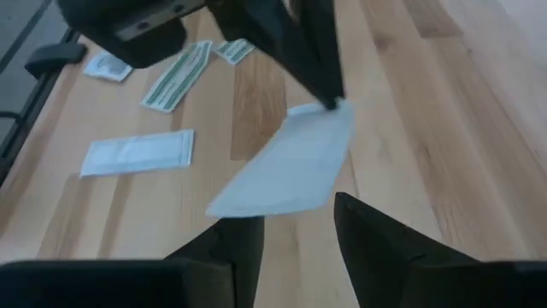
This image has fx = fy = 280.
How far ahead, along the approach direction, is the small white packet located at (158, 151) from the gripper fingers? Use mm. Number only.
114
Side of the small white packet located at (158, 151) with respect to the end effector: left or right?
left
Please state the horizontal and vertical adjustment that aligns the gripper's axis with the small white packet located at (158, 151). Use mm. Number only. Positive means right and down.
[-105, 20]
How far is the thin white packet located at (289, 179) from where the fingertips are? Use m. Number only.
0.013
